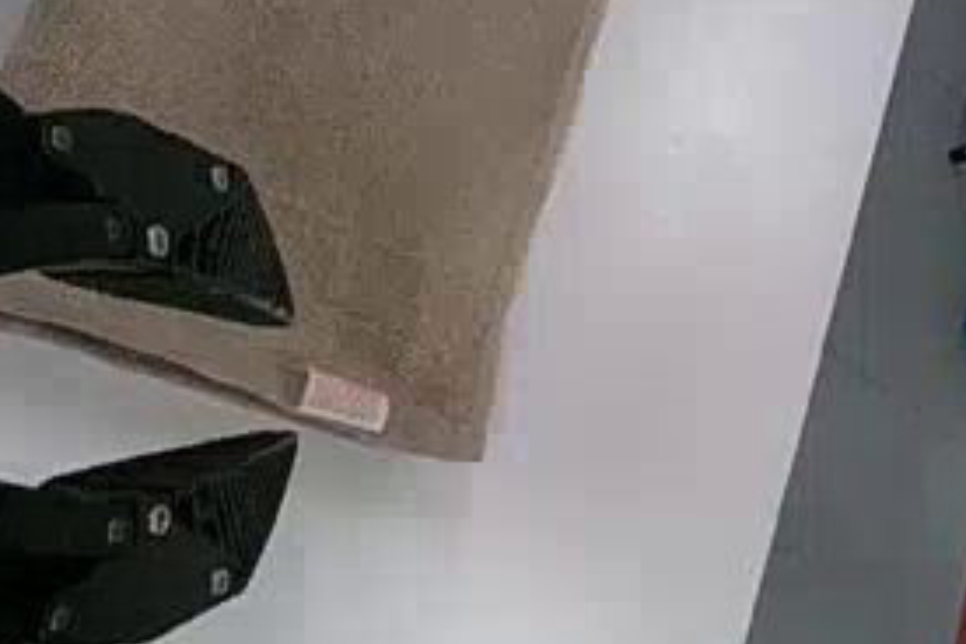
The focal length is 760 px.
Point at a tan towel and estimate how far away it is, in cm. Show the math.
Location: (376, 75)
Opposite edges: (10, 61), (538, 212)
Span in the image = √((538 - 10)² + (212 - 61)²) = 549 px
Physical span ≈ 17.7 cm
Distance = focal length × physical span / span in the image = 760 × 17.7 / 549 = 24.5 cm
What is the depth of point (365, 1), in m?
0.269
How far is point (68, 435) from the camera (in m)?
0.227
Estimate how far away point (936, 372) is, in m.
1.786
